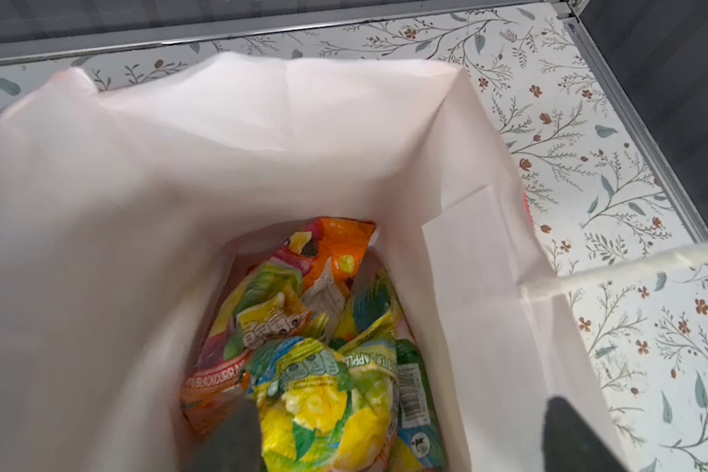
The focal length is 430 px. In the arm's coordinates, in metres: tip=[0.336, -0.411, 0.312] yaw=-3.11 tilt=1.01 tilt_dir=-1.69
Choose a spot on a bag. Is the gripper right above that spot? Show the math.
Bag: pixel (316, 121)
Going straight down, the gripper lands at: (316, 437)
Error right in the picture ~ -0.025 m
Error up in the picture ~ 0.101 m
Picture right, in the arm's axes = (cos(yaw), sin(yaw)) = (cos(-3.11), sin(-3.11)) = (-1.000, -0.032)
Picture up, in the arm's axes = (-sin(yaw), cos(yaw)) = (0.032, -1.000)
Move = error right * picture right + error up * picture up = -0.025 * (-1.000, -0.032) + 0.101 * (0.032, -1.000) = (0.028, -0.100) m
Goal = tip + move = (0.336, -0.411) + (0.028, -0.100) = (0.364, -0.511) m
Length of the move = sqrt(0.028**2 + (-0.100)**2) = 0.104 m
Lined up (within 0.02 m)? 0.104 >= 0.02, so no
